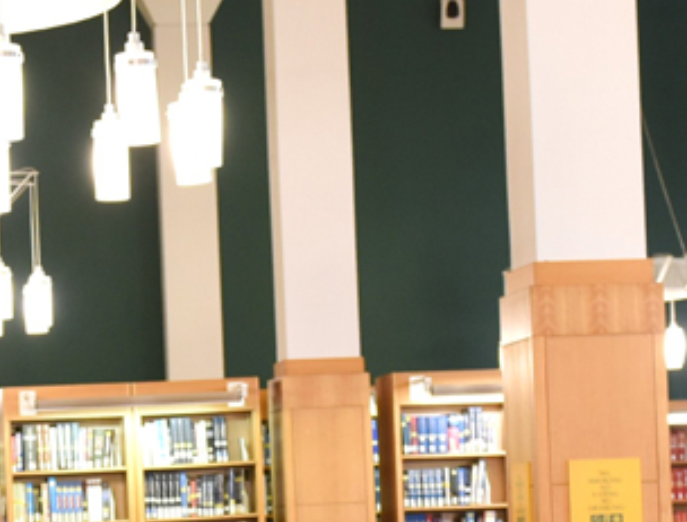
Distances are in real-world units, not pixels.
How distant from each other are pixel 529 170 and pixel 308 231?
3413 mm

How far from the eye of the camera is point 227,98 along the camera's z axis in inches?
645

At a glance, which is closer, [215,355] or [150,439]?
[150,439]

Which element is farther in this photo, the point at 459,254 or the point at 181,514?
the point at 459,254

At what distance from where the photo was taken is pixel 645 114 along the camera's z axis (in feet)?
57.3

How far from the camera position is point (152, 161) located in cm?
1615

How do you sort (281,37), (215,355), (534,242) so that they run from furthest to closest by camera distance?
(215,355) → (281,37) → (534,242)

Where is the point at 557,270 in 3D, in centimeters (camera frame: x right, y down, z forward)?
(92, 4, 759)

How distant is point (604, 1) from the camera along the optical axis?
26.2ft

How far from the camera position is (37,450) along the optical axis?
11.2 meters

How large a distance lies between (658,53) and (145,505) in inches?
332

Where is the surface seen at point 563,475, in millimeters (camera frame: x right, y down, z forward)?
(928, 906, 7381)

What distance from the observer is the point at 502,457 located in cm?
1199

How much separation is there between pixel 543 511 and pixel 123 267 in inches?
367

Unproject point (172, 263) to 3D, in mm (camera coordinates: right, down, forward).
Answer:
(-1545, 20, 15766)

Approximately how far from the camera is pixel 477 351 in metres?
16.6

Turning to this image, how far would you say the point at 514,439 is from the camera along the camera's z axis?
7752 millimetres

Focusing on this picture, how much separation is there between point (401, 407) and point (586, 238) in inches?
164

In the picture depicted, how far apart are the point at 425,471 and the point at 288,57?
2.96 meters

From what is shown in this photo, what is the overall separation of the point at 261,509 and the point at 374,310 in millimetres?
5336

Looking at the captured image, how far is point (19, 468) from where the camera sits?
11.2m

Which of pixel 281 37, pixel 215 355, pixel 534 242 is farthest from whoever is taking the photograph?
pixel 215 355
